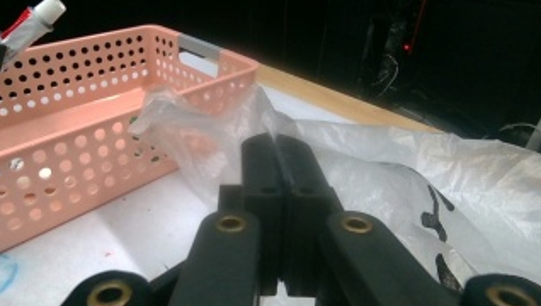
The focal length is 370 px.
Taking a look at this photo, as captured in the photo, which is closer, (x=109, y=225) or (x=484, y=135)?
(x=109, y=225)

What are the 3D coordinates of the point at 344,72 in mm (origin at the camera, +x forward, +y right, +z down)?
(1703, 330, -365)

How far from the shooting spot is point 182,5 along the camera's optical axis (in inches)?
57.99

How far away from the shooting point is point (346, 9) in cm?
151.6

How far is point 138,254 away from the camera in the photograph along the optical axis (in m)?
0.27

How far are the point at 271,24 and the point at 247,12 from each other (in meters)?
0.11

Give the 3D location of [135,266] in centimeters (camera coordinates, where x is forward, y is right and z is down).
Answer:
(25.6, -9.6, 8.1)

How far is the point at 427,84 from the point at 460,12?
14.41 inches

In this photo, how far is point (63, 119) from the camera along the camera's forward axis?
421 mm

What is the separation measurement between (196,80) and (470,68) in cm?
164.8

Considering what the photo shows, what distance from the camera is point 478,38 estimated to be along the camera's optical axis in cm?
168.1

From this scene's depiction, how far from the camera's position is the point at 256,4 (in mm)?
1451

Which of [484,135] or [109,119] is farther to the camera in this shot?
[484,135]

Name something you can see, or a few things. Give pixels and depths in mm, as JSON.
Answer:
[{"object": "tube", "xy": [11, 34], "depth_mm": 252}]

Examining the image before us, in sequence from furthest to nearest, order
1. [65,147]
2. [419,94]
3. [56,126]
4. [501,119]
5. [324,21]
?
[419,94]
[501,119]
[324,21]
[56,126]
[65,147]

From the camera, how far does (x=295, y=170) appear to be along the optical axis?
0.297 feet

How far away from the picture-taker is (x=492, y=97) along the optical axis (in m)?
1.66
